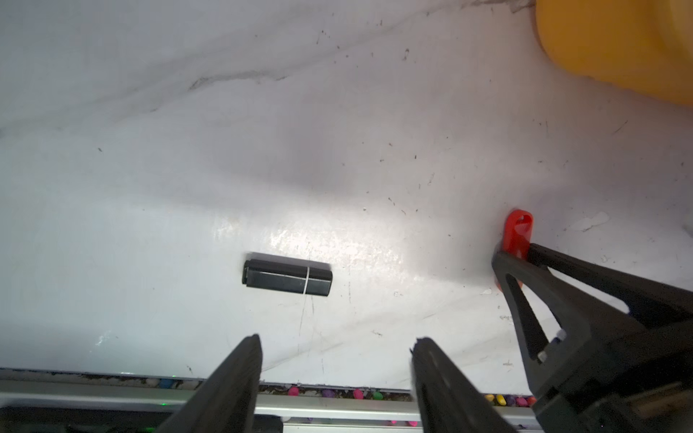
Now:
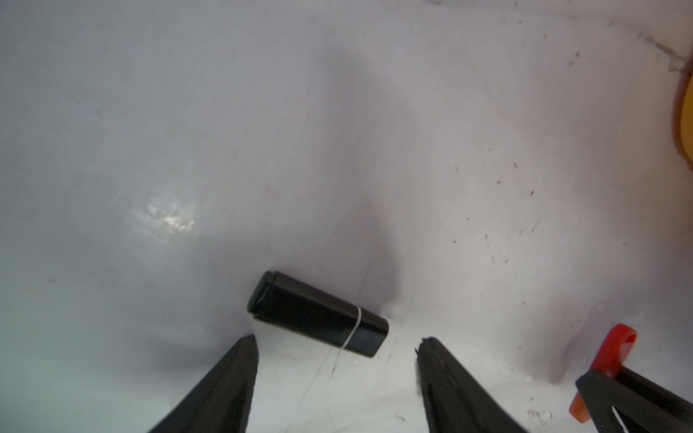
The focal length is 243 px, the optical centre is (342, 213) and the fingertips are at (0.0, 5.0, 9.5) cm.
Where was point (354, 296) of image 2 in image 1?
[306, 260]
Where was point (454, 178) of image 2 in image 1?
[345, 170]
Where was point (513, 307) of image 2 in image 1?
[441, 240]
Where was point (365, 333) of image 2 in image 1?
[316, 282]
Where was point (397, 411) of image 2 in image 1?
[373, 329]
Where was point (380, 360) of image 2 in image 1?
[343, 297]
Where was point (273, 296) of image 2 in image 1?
[251, 272]
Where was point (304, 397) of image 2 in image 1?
[300, 327]
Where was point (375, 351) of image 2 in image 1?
[328, 292]
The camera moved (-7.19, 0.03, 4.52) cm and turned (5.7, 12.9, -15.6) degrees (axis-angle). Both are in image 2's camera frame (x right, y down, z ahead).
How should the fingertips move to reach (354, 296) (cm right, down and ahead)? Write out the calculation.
Match in image 1: (306, 260)
Lens distortion: small
With the camera's turn undone = (306, 260) rotated by (-5.7, -12.9, 15.6) degrees = (230, 269)
Parallax in x = 230 − 354 = -124 px
Pixels from centre = 230 − 342 = -112 px
Depth = (focal length × move right − pixels from centre × move ahead) ÷ parallax = (243 × (-7.19) − (-112) × 4.52) ÷ (-124) = (-1747.17 − (-506.24)) ÷ (-124) = -1240.93 ÷ (-124) = 10.0 cm
Right of the camera ≈ 0.5 cm
Down from the camera ≈ 3.2 cm
From the fingertips = (right, down, depth) − fingertips = (0.5, 3.2, 10.0) − (0.0, 5.0, 9.5) = (0.5, -1.8, 0.5) cm
If I closed now, would that point be between the fingertips? maybe
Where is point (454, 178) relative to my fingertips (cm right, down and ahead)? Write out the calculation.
Match in image 1: (345, 170)
Lens distortion: small
With the camera's turn undone = (345, 170) rotated by (-5.7, -12.9, 15.6) degrees = (299, 189)
Parallax in x = 299 − 454 = -155 px
Pixels from centre = 299 − 342 = -43 px
Depth = (focal length × move right − pixels from centre × move ahead) ÷ parallax = (243 × (-7.19) − (-43) × 4.52) ÷ (-155) = (-1747.17 − (-194.36)) ÷ (-155) = -1552.81 ÷ (-155) = 10.0 cm
Right of the camera = (x − centre x) × depth ÷ focal length = (454 − 342) × 10.0 ÷ 243 = 4.6 cm
Down from the camera = (y − centre y) × depth ÷ focal length = (178 − 213) × 10.0 ÷ 243 = -1.4 cm
From the fingertips = (right, down, depth) − fingertips = (4.6, -1.4, 10.0) − (0.0, 5.0, 9.5) = (4.6, -6.4, 0.5) cm
If I closed now, would that point be between the fingertips? no
